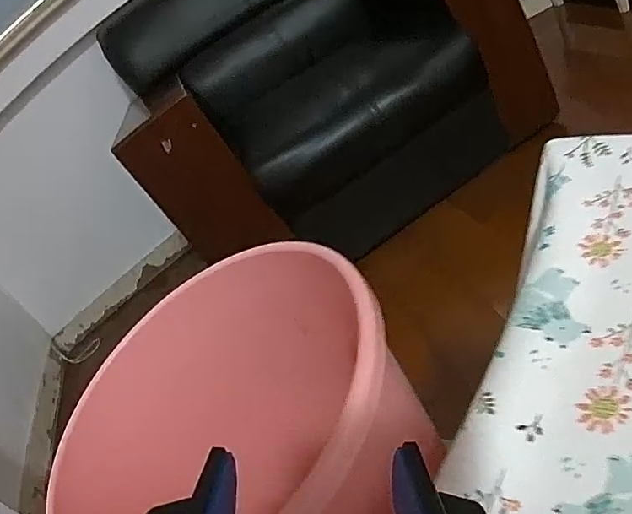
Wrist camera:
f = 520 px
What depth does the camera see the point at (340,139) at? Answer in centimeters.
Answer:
Approximately 99.7 centimeters
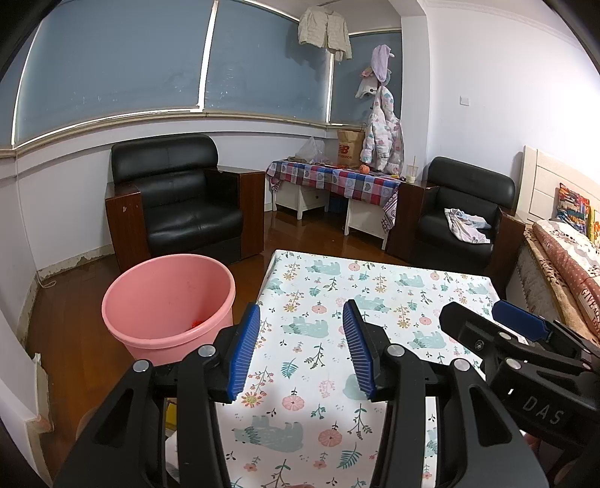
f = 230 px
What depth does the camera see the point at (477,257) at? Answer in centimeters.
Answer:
Approximately 105.3 centimeters
